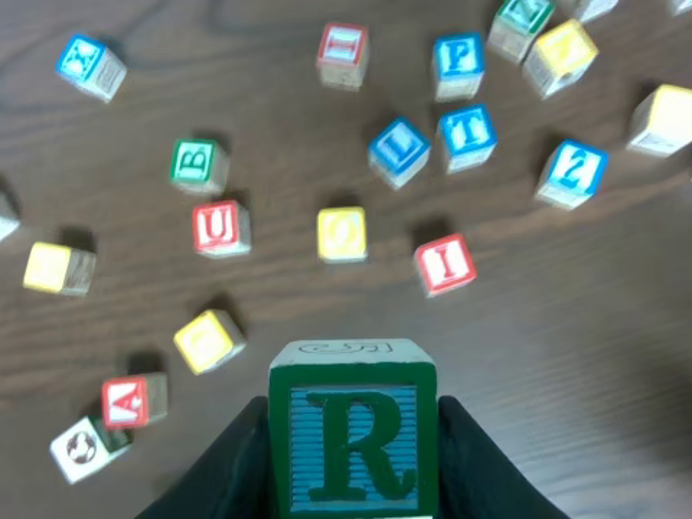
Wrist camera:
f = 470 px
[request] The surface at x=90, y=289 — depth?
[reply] 34.7cm
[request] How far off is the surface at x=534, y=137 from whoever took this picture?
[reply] 33.2cm
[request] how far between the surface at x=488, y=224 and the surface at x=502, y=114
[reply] 8.2cm
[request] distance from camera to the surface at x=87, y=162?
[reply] 36.3cm
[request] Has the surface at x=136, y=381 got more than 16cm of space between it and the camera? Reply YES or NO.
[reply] YES
